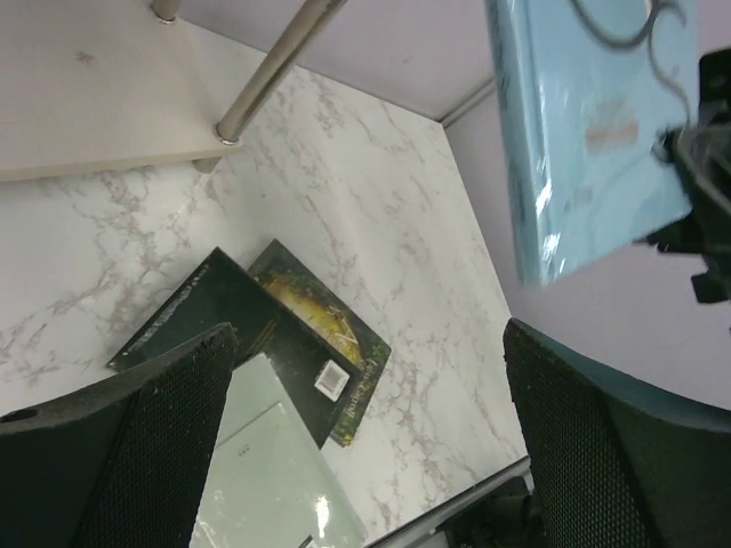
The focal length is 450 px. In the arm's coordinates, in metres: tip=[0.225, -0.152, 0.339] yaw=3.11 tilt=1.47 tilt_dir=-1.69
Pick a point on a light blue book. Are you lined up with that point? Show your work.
Light blue book: at (589, 94)
Going straight down, the gripper lands at: (109, 462)
Gap right in the picture ≈ 0.043 m
Gap up in the picture ≈ 0.082 m
Picture right, in the arm's axes = (cos(yaw), sin(yaw)) = (cos(3.11), sin(3.11)) = (-1.000, 0.032)
Picture up, in the arm's axes = (-sin(yaw), cos(yaw)) = (-0.032, -1.000)
Move = gap right · picture right + gap up · picture up = 0.043 · (-1.000, 0.032) + 0.082 · (-0.032, -1.000) = (-0.046, -0.081) m
Goal = tip + move = (0.225, -0.152) + (-0.046, -0.081) = (0.179, -0.233) m
Length of the move = √((-0.046)² + (-0.081)²) = 0.093 m
Lined up (within 0.02 m)? 0.093 ≥ 0.02, so no
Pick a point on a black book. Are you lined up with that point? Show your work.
Black book: at (219, 293)
Going straight down, the gripper lands at: (109, 462)
Gap right in the picture ≈ 0.049 m
Gap up in the picture ≈ 0.159 m
Picture right, in the arm's axes = (cos(yaw), sin(yaw)) = (cos(3.11), sin(3.11)) = (-1.000, 0.032)
Picture up, in the arm's axes = (-sin(yaw), cos(yaw)) = (-0.032, -1.000)
Move = gap right · picture right + gap up · picture up = 0.049 · (-1.000, 0.032) + 0.159 · (-0.032, -1.000) = (-0.054, -0.157) m
Goal = tip + move = (0.225, -0.152) + (-0.054, -0.157) = (0.171, -0.309) m
Length of the move = √((-0.054)² + (-0.157)²) = 0.166 m
Lined up (within 0.02 m)? 0.166 ≥ 0.02, so no
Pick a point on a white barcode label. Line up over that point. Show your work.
White barcode label: at (331, 381)
Going straight down, the gripper lands at: (109, 462)
Gap right in the picture ≈ 0.190 m
Gap up in the picture ≈ 0.099 m
Picture right, in the arm's axes = (cos(yaw), sin(yaw)) = (cos(3.11), sin(3.11)) = (-1.000, 0.032)
Picture up, in the arm's axes = (-sin(yaw), cos(yaw)) = (-0.032, -1.000)
Move = gap right · picture right + gap up · picture up = 0.190 · (-1.000, 0.032) + 0.099 · (-0.032, -1.000) = (-0.193, -0.093) m
Goal = tip + move = (0.225, -0.152) + (-0.193, -0.093) = (0.032, -0.245) m
Length of the move = √((-0.193)² + (-0.093)²) = 0.214 m
Lined up already (within 0.02 m)? 0.214 ≥ 0.02, so no
